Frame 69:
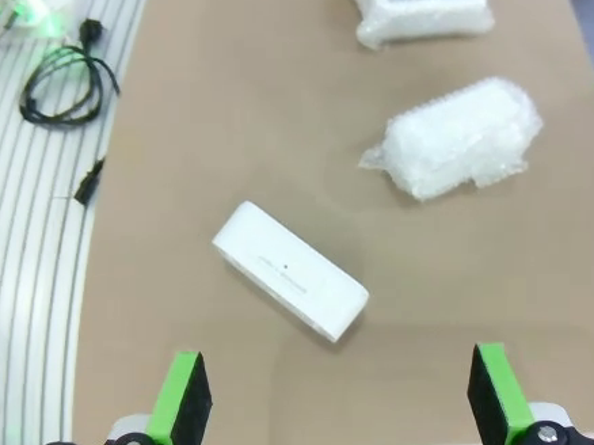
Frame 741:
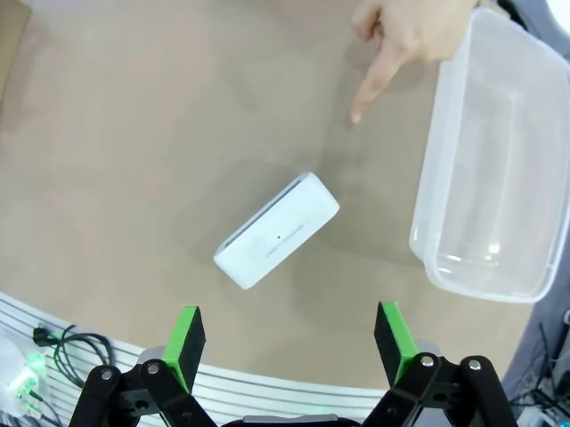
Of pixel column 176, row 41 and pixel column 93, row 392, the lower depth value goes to pixel column 93, row 392.
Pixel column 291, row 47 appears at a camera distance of 0.362 meters.
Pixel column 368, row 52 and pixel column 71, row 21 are 0.428 meters apart.
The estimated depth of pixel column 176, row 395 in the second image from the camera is 0.086 meters.
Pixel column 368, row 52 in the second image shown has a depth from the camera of 0.367 meters.
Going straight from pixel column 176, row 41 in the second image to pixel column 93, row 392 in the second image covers 0.401 meters.
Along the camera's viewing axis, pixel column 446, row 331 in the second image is 0.417 meters out.
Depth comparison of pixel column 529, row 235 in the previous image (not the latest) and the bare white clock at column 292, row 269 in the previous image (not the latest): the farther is pixel column 529, row 235 in the previous image (not the latest).
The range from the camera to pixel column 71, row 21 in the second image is 0.336 meters.
